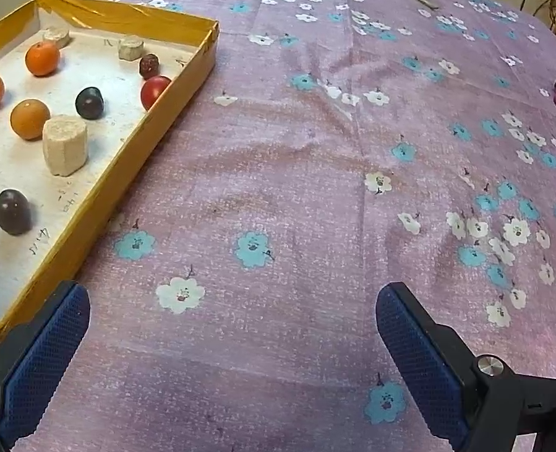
Of the spot at pixel (318, 191) and the spot at pixel (247, 101), the one in front from the camera's view is the spot at pixel (318, 191).
Of the spot at pixel (89, 150) and the spot at pixel (313, 289), the one in front from the camera's view is the spot at pixel (313, 289).
The distance from the camera to the spot at pixel (517, 366) is twenty centimetres.
